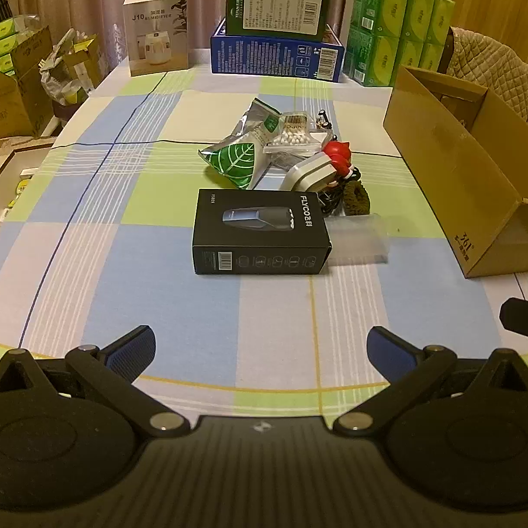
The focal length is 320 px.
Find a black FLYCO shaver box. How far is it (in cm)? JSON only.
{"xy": [262, 232], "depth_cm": 29.9}
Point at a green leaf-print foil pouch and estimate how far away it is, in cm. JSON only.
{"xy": [236, 161], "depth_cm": 36.6}
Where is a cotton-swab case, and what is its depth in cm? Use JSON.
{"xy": [294, 135], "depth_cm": 41.8}
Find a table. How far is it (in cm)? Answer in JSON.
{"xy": [141, 254], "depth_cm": 33.5}
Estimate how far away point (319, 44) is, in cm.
57.3
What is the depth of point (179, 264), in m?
0.330
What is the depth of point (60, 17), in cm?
104.9
